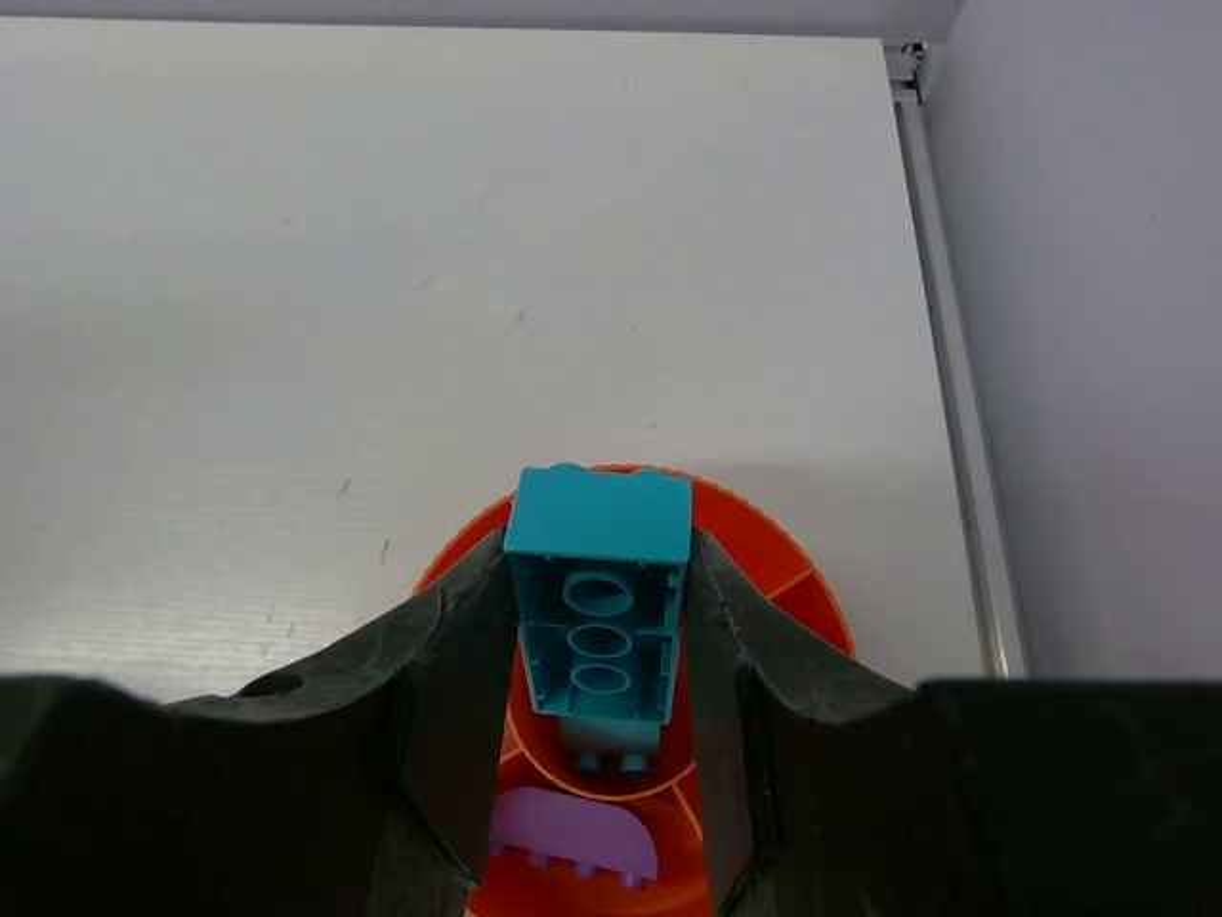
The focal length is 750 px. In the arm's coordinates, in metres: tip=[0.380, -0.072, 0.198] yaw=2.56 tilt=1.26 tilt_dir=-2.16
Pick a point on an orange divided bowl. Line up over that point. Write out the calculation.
Orange divided bowl: at (516, 889)
Where the gripper would land: (599, 547)
Offset right in the image ≈ -0.027 m
Offset up in the image ≈ -0.076 m
Image right, in the arm's axes = (cos(yaw), sin(yaw)) = (cos(2.56), sin(2.56)) = (-0.836, 0.549)
Image up, in the arm's axes = (-sin(yaw), cos(yaw)) = (-0.549, -0.836)
Move = offset right × image right + offset up × image up = -0.027 × (-0.836, 0.549) + (-0.076) × (-0.549, -0.836) = (0.064, 0.049) m
Target = tip + move = (0.380, -0.072) + (0.064, 0.049) = (0.444, -0.023) m
Length of the move = √(0.064² + 0.049²) = 0.081 m
Lined up before the move (within 0.02 m)? 0.081 ≥ 0.02, so no
